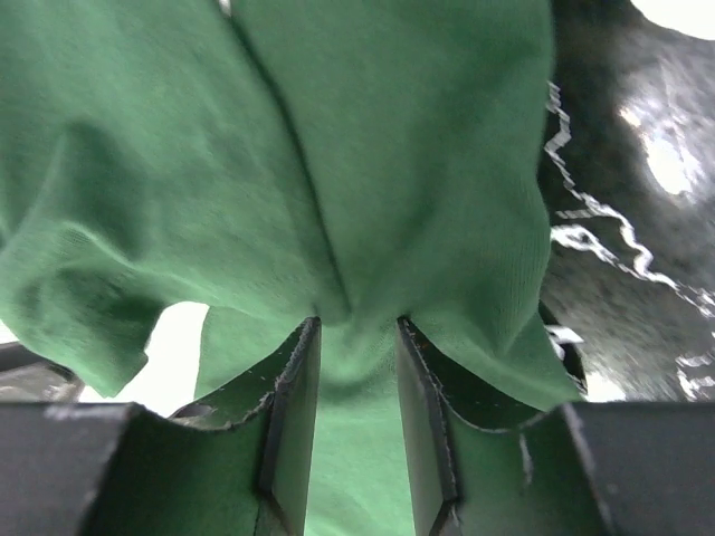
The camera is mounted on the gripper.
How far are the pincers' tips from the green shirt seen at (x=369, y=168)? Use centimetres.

The gap is 5.5 centimetres.

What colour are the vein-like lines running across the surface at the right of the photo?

White

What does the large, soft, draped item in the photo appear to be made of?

Fabric

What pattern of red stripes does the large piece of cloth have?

It has no red stripes; it is plain green.

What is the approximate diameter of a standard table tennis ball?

About 40 millimetres

